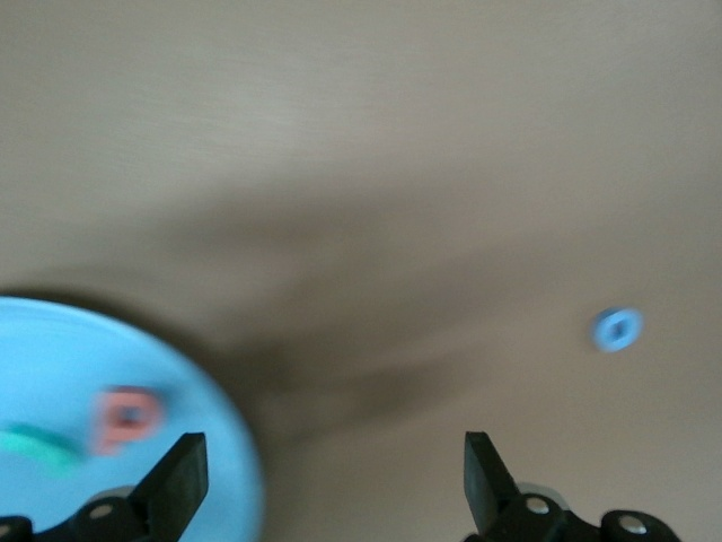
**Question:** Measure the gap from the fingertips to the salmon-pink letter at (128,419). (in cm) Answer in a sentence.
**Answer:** Distance is 10.9 cm.

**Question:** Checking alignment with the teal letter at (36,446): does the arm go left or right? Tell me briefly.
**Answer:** Left.

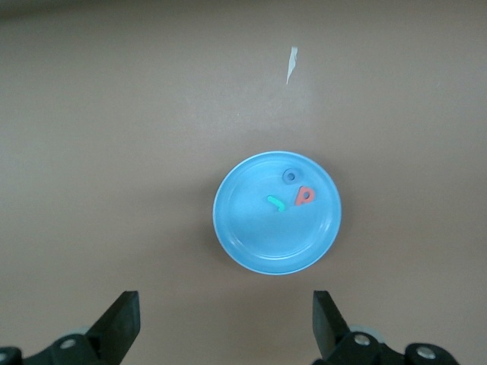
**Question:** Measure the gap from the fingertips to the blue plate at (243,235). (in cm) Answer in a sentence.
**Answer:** Distance is 30.9 cm.

